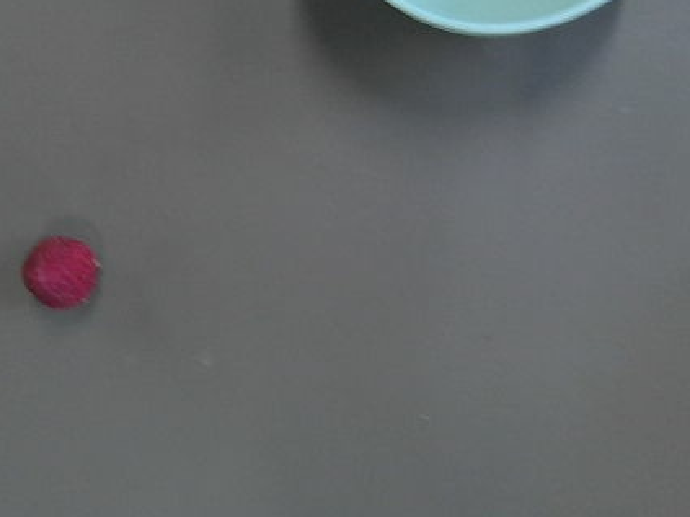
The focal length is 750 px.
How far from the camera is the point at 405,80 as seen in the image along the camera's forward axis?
321 millimetres

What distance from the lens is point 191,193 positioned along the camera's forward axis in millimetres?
334

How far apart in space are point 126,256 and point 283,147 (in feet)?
0.284

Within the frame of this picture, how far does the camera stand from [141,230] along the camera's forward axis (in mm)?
337

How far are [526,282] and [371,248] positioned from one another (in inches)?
2.63

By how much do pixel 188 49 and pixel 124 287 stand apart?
0.110m

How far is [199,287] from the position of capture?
0.335m

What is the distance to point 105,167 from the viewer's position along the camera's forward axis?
33.7 centimetres

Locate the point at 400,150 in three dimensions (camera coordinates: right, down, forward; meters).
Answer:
(0.024, -0.046, 0.323)

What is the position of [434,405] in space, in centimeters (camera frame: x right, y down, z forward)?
(3.9, 6.4, 32.7)

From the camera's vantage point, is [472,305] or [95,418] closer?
[472,305]

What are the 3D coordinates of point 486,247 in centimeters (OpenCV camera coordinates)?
(6.0, -0.5, 32.1)

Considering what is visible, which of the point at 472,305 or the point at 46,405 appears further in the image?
the point at 46,405

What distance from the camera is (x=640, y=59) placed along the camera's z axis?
310 millimetres

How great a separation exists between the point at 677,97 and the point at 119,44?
9.35 inches

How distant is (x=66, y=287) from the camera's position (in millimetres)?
319

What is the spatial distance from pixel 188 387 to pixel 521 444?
148 millimetres

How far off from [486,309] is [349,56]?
123 millimetres

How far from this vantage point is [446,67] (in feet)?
1.047

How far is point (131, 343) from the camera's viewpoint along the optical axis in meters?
0.340
